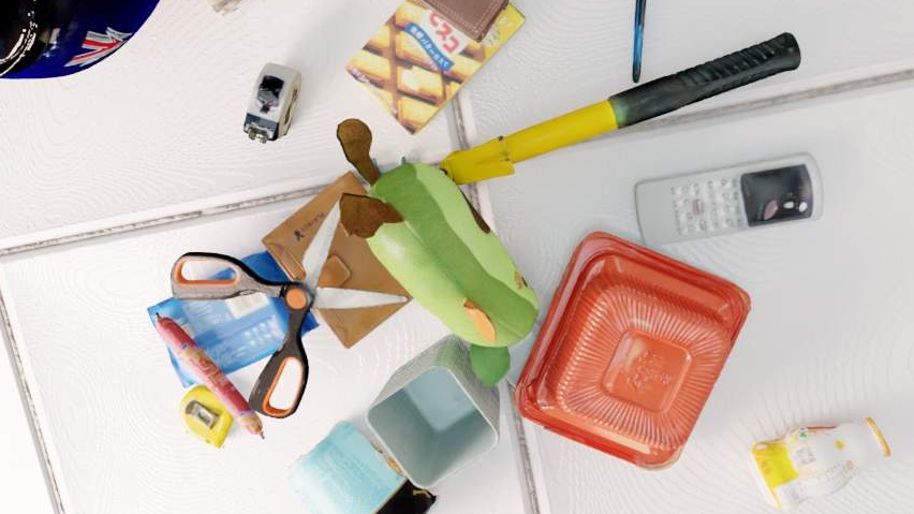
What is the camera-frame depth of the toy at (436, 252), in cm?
80.5
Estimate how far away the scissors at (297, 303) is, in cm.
87.5
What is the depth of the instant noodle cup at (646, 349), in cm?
85.0
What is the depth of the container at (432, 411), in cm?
88.5
